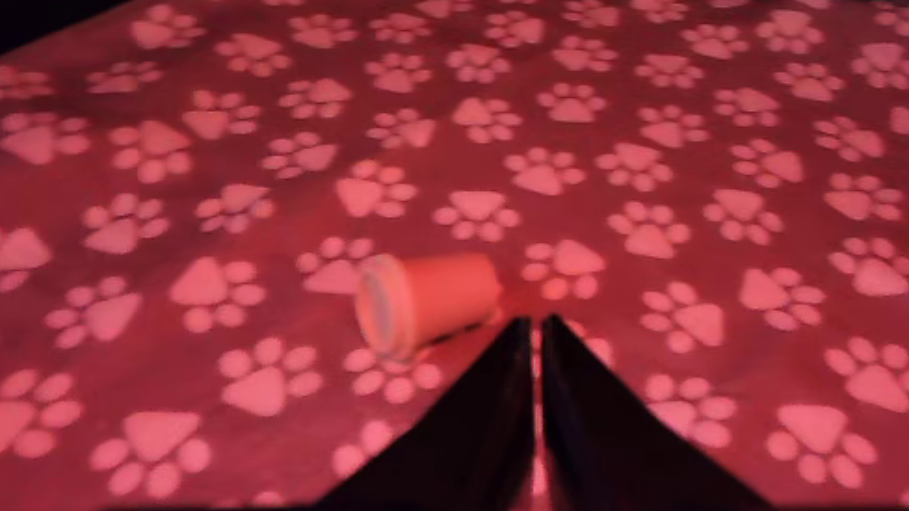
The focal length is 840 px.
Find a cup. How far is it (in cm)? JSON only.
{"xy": [413, 300], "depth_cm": 27.5}
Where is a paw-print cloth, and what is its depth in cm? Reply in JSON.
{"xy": [737, 136], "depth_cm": 39.5}
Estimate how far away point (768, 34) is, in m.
0.457
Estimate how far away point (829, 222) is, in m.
0.354
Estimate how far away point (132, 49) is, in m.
0.404
